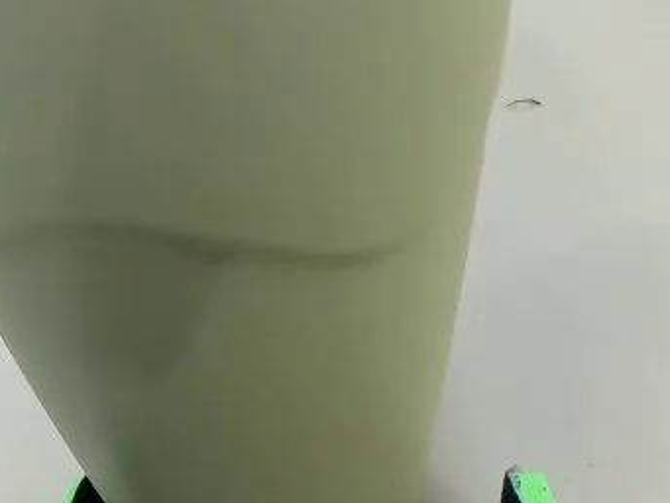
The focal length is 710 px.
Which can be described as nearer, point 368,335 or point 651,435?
point 368,335

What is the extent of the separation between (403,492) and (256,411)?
0.049 meters

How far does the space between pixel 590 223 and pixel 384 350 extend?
17.8cm

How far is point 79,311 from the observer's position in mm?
78

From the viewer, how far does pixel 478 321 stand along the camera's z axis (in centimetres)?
21.2

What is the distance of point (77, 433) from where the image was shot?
0.100m

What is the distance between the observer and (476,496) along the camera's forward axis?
0.539 ft

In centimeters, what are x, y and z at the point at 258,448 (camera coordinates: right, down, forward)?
(-1.0, 2.7, 9.4)

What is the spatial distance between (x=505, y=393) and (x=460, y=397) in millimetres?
13

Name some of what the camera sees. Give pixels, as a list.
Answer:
- tumbler (199, 175)

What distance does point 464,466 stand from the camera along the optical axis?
0.171m

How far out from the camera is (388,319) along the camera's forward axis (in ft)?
0.295

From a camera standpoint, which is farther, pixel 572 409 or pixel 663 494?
pixel 572 409

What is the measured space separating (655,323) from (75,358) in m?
0.180

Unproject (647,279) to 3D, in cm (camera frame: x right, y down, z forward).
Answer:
(10.4, 0.9, 22.2)

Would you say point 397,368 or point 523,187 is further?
point 523,187

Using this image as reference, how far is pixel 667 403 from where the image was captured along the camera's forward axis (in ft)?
0.597

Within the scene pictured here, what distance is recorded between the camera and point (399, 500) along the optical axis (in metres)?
0.126
